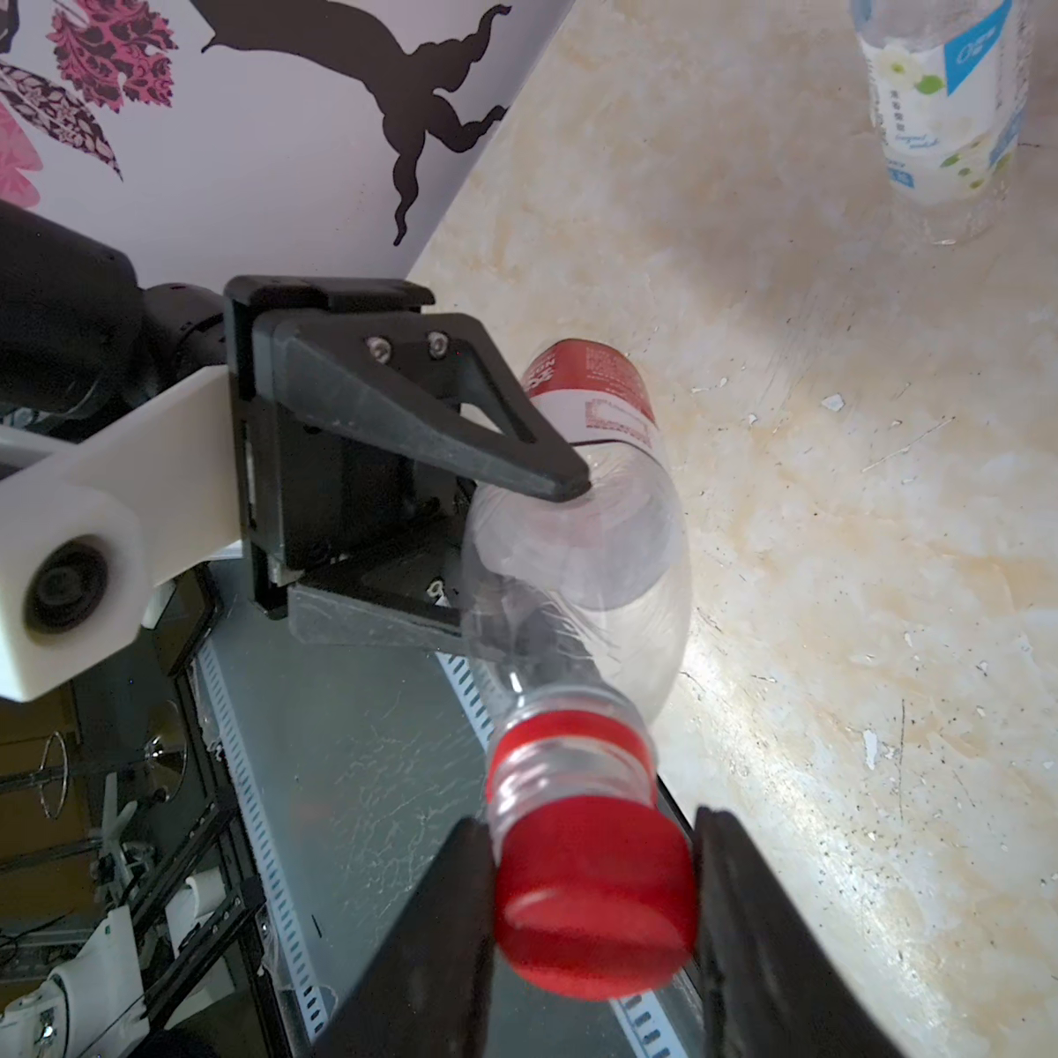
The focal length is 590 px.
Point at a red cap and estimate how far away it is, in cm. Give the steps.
Location: (592, 875)
Edges: (596, 797), (596, 1000)
Span in pixels = 1000 - 797 = 203 px
True span ≈ 2.9 cm
Distance = focal length * true span / span in pixels = 590 * 2.9 / 203 = 8.4 cm
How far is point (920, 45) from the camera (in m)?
0.227
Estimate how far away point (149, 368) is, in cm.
20.5
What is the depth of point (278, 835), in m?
0.676
